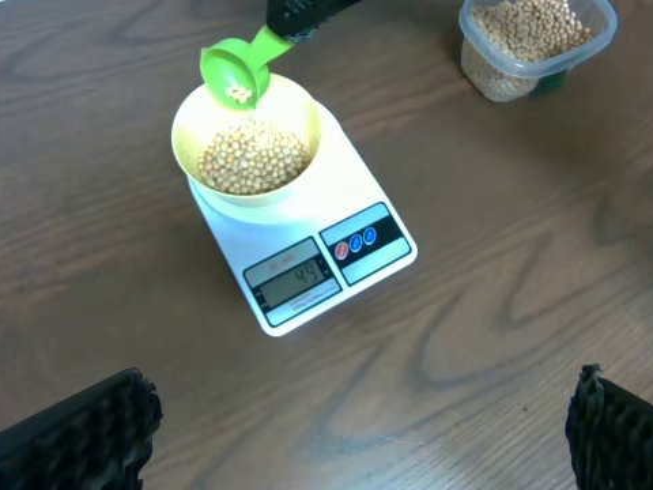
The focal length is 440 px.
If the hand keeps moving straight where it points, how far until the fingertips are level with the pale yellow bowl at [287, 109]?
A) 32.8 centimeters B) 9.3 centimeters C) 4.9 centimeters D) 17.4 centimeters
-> A
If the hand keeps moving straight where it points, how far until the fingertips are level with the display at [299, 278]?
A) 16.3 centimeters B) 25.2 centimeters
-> B
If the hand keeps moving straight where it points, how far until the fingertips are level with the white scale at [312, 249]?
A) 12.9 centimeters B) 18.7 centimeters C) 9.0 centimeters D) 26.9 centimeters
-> D
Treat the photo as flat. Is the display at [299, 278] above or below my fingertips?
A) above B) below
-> A
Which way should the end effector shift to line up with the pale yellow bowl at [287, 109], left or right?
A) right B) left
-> B
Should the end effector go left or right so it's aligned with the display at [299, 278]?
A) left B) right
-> A
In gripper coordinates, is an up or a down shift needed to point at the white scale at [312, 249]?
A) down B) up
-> A
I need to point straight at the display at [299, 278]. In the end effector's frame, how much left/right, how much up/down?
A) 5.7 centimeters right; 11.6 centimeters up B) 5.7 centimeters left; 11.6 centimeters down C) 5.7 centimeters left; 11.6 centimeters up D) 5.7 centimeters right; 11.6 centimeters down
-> B
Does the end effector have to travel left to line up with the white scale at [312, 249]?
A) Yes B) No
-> A
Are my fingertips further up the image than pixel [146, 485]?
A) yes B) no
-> A
